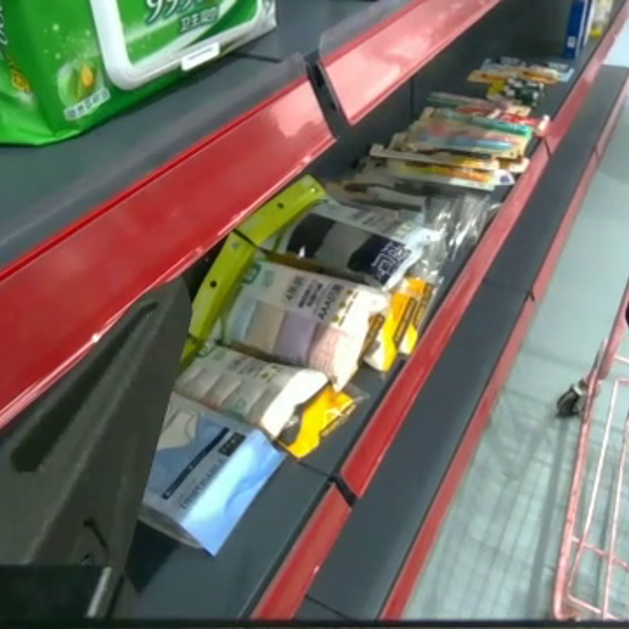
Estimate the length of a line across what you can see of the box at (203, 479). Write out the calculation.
Physical span: about 12.6 cm
Edge pixels: (177, 538), (231, 418)
Apparent span = sqrt((231 - 177)^2 + (538 - 418)^2) = 132 px
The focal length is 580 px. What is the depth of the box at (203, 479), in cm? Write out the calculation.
Depth = focal length * physical span / apparent span = 580 * 12.6 / 132 = 55.4 cm
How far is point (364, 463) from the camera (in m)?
0.639
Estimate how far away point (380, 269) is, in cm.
71.3
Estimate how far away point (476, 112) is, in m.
1.218
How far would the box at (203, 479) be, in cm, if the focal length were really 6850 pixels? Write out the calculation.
Depth = focal length * physical span / apparent span = 6850 * 12.6 / 132 = 653.9 cm
